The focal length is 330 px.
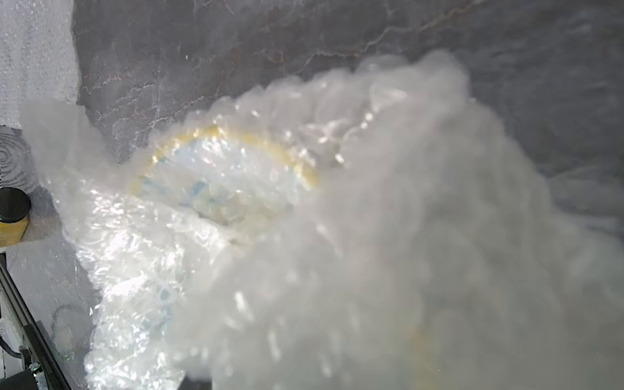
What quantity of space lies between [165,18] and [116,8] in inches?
2.39

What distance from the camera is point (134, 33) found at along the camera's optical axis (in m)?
0.192

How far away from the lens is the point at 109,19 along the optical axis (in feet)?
0.680

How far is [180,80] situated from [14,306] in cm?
57.6

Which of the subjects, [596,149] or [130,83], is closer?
[596,149]

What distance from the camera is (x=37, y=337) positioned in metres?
0.404

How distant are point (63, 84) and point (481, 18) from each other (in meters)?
0.313

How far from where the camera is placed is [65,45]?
0.812 ft

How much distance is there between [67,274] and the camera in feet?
1.016

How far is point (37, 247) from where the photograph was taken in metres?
0.367

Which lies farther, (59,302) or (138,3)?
(59,302)

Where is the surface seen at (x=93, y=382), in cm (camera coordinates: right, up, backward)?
(-7.7, -6.2, -10.2)

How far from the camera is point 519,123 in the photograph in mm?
100

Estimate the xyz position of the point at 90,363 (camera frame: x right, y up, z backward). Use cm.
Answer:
(-7.8, -5.6, -10.3)

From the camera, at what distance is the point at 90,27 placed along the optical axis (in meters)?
0.223

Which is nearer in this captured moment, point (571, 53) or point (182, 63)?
point (571, 53)

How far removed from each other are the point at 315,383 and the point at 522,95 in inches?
3.41
